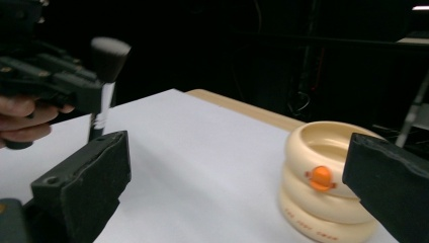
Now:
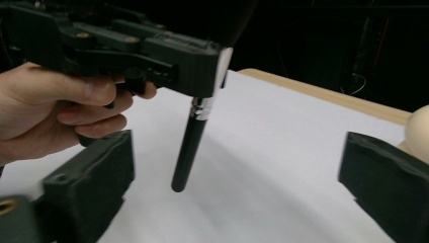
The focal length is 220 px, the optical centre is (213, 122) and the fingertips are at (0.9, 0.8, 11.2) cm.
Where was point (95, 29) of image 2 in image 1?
[18, 64]
